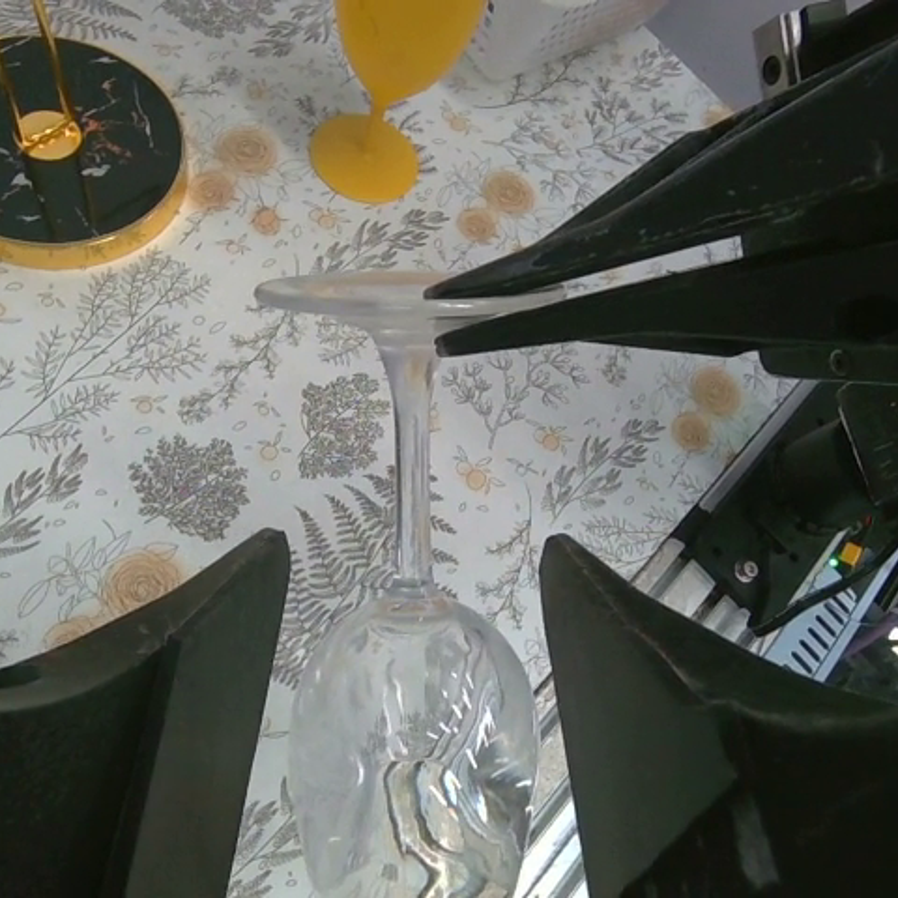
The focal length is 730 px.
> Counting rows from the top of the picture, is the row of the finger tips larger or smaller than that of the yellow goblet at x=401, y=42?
Larger
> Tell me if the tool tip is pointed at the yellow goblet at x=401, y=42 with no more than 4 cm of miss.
Yes
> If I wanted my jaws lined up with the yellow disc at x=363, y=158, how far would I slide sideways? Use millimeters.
Left: 36 mm
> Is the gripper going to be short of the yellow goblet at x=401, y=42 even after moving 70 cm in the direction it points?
No
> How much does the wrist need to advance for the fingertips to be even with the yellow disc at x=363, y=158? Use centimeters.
Approx. 39.2 cm
